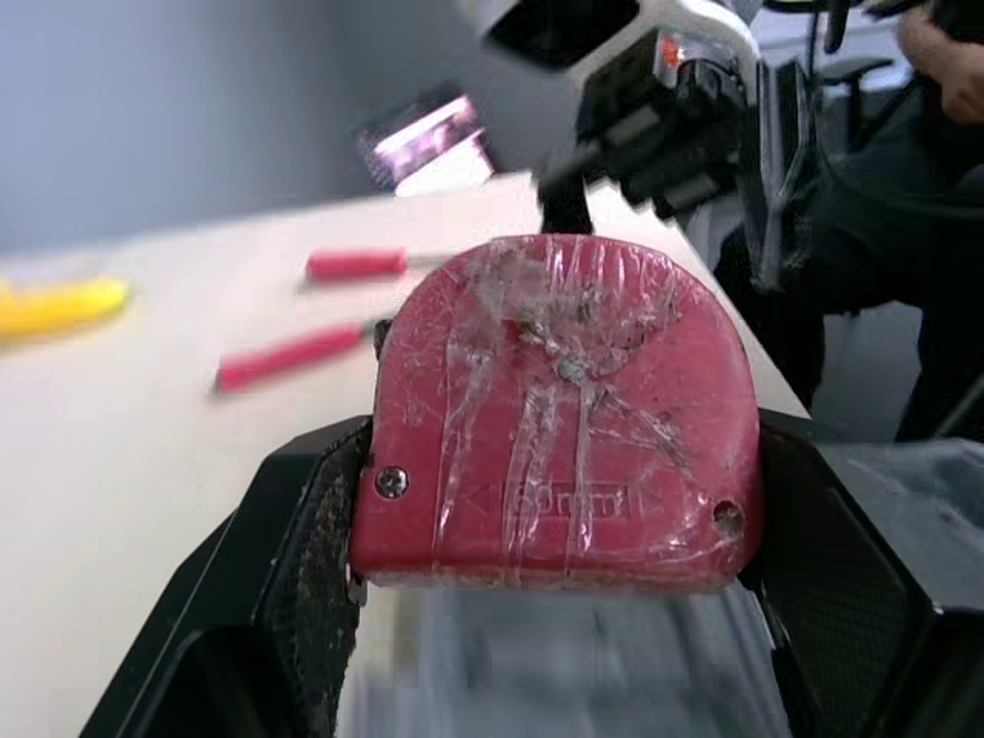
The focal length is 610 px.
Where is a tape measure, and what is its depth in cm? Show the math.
Location: (561, 409)
Endpoints: (376, 405), (759, 416)
Size in pixels = √((759 - 376)² + (416 - 405)²) = 383 px
True size ≈ 5.5 cm
Distance = focal length × true size / size in pixels = 610 × 5.5 / 383 = 8.8 cm
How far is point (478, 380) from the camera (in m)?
0.087
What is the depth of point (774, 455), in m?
0.082
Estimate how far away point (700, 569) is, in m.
0.074
